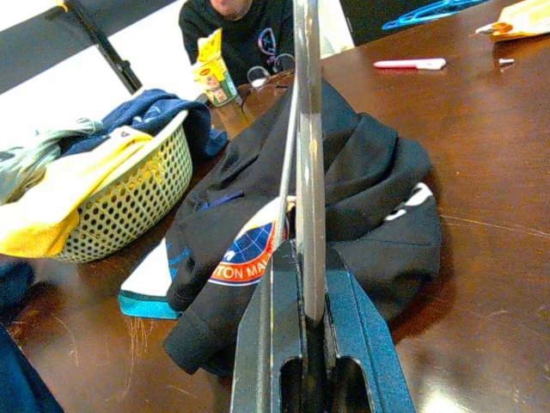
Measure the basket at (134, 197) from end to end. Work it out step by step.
True size ≈ 19.3 cm
Edge pixels: (66, 261), (187, 148)
Apparent size = √((187 - 66)² + (261 - 148)²) = 166 px
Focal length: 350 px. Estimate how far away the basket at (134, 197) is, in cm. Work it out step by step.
Distance = focal length · true size / apparent size = 350 · 19.3 / 166 = 40.7 cm
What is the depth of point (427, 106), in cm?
35.1
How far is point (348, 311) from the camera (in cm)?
7.4
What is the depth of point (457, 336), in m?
0.167
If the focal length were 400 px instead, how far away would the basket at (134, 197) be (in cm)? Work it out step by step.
Distance = focal length · true size / apparent size = 400 · 19.3 / 166 = 46.5 cm
